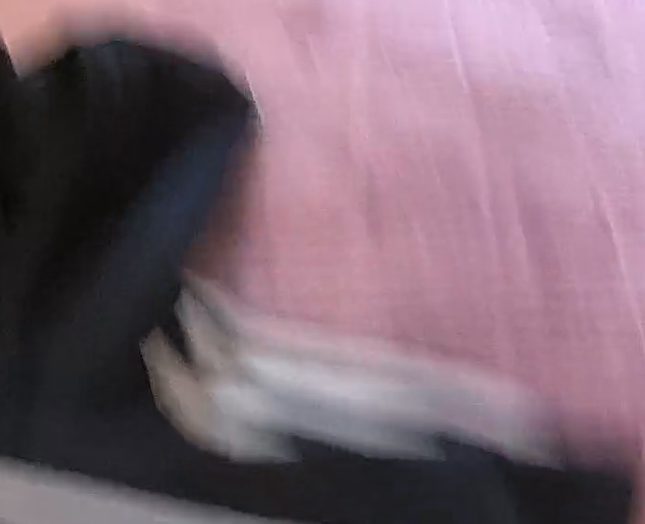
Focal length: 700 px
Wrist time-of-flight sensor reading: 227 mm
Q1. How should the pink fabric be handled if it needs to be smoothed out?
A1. Pull it gently from the edges so that the wrinkles flatten without bunching up.

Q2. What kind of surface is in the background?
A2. Pink, slightly wrinkled fabric

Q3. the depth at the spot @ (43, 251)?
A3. 30.4 cm

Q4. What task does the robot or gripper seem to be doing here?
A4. It seems to be handling something dark and soft-looking over a cloth, though the blur makes the exact task unclear.

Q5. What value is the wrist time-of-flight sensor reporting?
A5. 227 mm

